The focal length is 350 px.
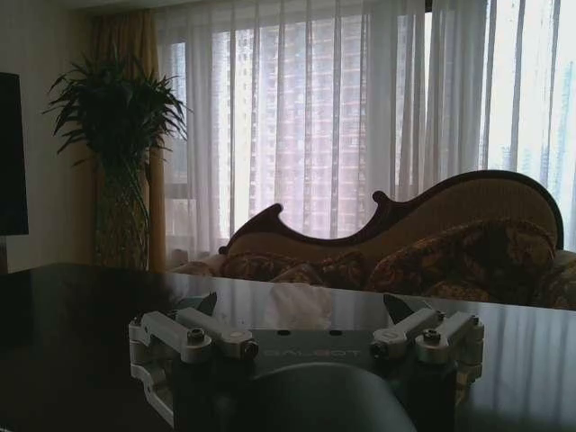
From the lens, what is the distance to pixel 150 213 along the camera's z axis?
107.48 inches

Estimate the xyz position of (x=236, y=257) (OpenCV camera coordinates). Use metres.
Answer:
(-0.241, 0.199, 1.770)

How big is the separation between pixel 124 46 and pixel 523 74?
273.3 centimetres

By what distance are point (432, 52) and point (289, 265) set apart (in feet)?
5.445

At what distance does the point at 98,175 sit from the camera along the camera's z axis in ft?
9.104

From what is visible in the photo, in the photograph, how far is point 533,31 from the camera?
206.1 cm

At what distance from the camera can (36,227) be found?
2.413 metres

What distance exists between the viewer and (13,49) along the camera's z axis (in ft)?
7.236

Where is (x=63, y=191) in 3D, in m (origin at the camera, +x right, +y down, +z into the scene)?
(-1.637, -0.200, 2.590)

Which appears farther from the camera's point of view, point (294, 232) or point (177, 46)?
point (177, 46)

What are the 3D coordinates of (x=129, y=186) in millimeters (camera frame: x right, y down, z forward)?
(-921, -187, 2084)

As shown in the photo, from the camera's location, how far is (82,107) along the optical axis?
6.324 ft

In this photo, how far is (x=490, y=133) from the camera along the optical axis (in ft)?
7.089

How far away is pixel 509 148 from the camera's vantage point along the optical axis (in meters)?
2.132

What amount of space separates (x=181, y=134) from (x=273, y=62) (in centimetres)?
83.6

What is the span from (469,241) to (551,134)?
1190 millimetres

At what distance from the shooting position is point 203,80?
2.653 m

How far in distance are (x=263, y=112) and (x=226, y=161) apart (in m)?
0.454

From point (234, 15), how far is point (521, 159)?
216.0 centimetres
